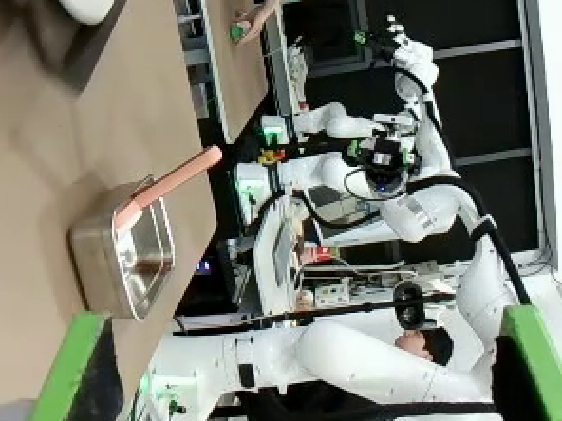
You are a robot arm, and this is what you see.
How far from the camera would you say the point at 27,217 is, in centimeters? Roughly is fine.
It's roughly 61 centimeters from the lens.

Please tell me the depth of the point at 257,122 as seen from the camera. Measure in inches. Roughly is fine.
Roughly 113 inches from the viewpoint.

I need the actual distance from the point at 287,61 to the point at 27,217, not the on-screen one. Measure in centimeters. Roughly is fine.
Roughly 359 centimeters in a straight line.

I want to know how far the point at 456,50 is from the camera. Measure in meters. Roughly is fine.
About 4.77 meters.

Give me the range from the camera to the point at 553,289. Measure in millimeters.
The point at 553,289 sits about 4884 millimeters away.

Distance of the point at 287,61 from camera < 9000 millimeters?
Yes.

